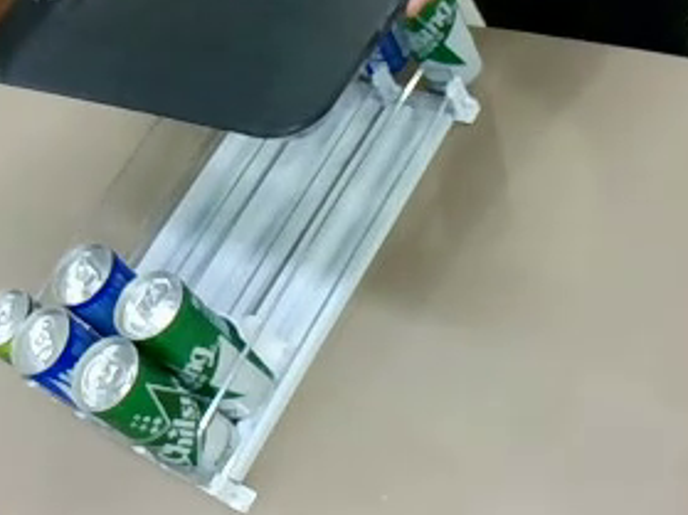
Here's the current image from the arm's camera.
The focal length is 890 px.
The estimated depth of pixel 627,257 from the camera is 61.0 centimeters.
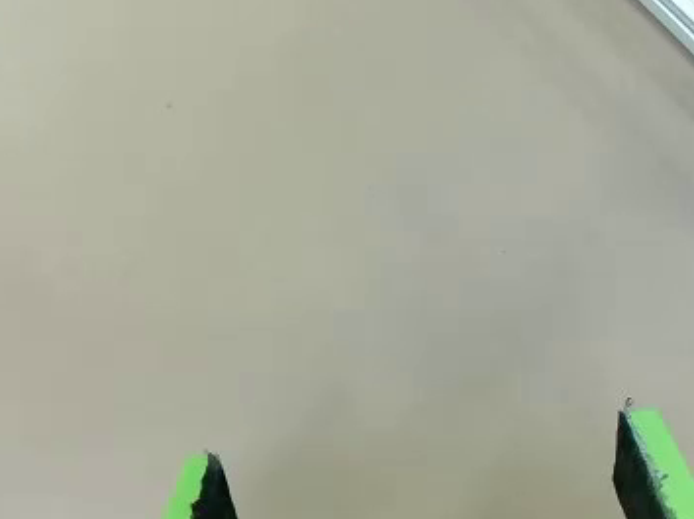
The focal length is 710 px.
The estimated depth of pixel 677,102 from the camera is 23.3 centimeters.
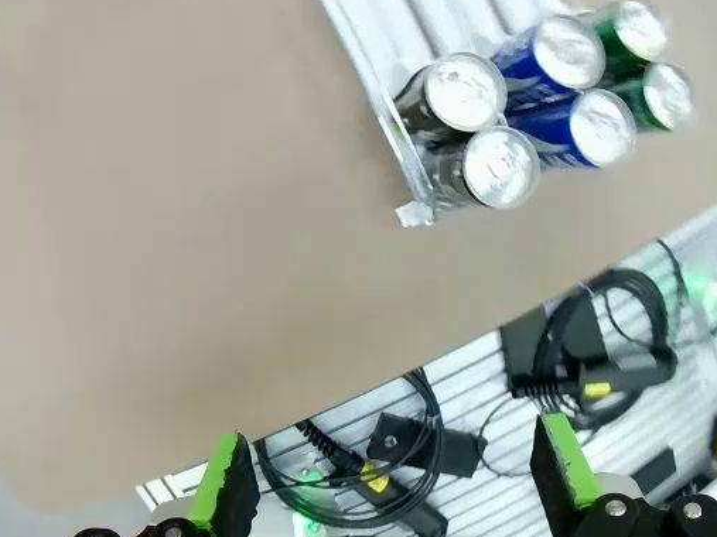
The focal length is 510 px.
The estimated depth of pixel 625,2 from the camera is 29.6 centimeters.
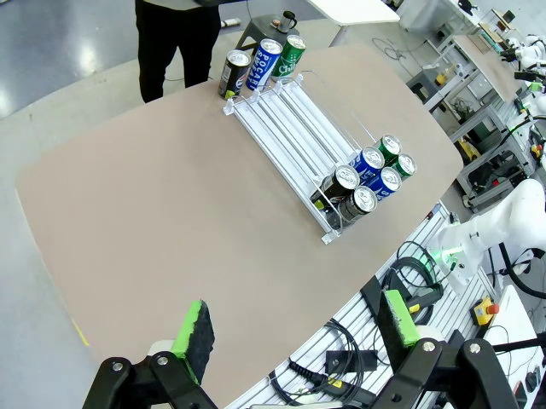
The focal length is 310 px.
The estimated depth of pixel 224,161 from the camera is 63.2 centimeters.
